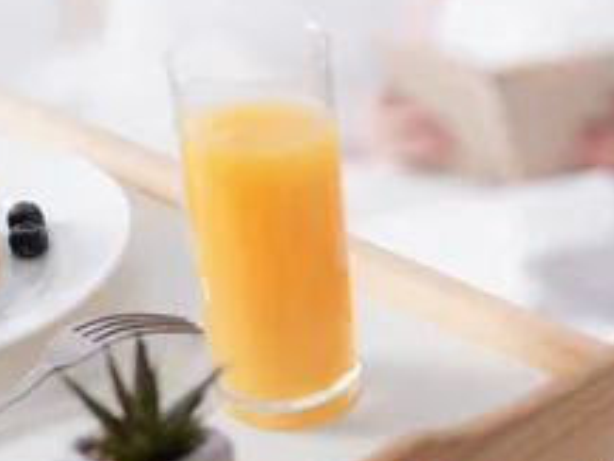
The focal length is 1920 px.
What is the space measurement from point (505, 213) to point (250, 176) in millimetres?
901

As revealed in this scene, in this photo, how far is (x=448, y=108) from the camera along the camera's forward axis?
1.92 metres

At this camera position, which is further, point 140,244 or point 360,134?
point 360,134

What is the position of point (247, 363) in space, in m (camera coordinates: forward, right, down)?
(0.93, -0.03, 0.06)

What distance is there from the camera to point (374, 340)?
1018 mm

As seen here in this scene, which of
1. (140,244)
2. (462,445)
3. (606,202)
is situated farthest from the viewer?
(606,202)

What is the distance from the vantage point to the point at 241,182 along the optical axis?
894 mm

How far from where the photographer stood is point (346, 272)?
934 millimetres

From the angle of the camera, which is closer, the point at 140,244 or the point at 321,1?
the point at 140,244

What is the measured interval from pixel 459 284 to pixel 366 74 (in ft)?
3.44

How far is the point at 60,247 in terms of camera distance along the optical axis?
3.55ft

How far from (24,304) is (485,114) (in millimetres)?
932

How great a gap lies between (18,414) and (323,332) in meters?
0.16

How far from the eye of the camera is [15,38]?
8.57 ft

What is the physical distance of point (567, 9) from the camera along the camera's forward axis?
1956mm

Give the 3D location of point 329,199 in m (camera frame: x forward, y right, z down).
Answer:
(0.91, 0.01, -0.01)

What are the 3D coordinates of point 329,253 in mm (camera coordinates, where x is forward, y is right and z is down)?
(915, 11, 11)

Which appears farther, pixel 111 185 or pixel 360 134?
pixel 360 134

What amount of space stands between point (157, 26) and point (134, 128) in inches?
5.6

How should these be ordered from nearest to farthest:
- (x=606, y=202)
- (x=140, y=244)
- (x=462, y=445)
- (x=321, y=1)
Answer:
(x=462, y=445)
(x=140, y=244)
(x=606, y=202)
(x=321, y=1)

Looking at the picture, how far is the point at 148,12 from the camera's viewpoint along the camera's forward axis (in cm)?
212

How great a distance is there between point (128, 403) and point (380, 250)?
0.39 m

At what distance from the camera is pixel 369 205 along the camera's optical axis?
1866mm
